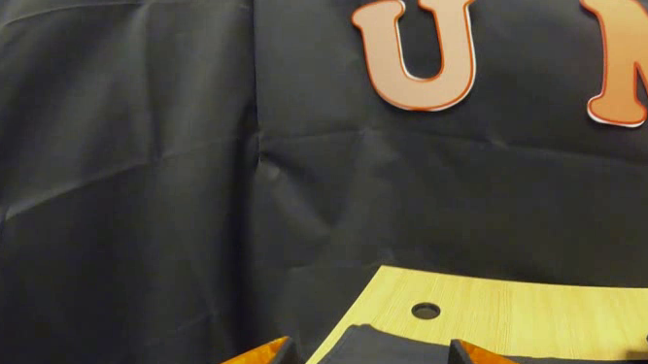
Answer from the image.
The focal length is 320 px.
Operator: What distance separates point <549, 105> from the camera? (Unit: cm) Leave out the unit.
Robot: 42.8
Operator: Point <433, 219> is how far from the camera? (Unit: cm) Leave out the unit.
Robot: 63.9
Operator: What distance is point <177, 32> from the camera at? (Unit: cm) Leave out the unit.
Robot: 57.9
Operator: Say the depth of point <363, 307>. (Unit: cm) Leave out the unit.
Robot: 56.8
